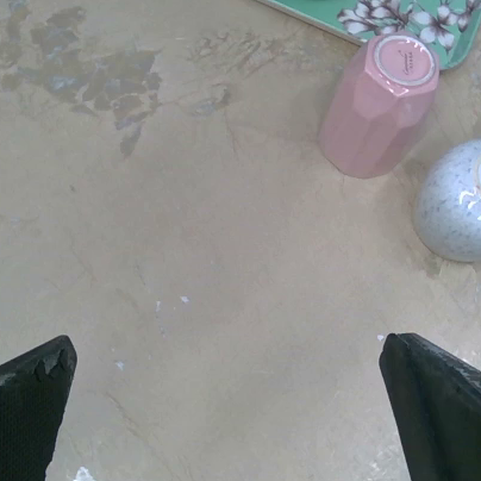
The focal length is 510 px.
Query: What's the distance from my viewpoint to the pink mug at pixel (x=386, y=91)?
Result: Roughly 37.7 cm
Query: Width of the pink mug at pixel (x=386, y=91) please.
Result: Roughly 7.2 cm
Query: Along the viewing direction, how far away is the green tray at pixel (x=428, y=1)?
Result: Roughly 54.7 cm
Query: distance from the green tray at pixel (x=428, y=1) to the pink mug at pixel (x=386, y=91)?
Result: Roughly 24.5 cm
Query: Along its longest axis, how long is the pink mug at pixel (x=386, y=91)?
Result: Roughly 12.4 cm
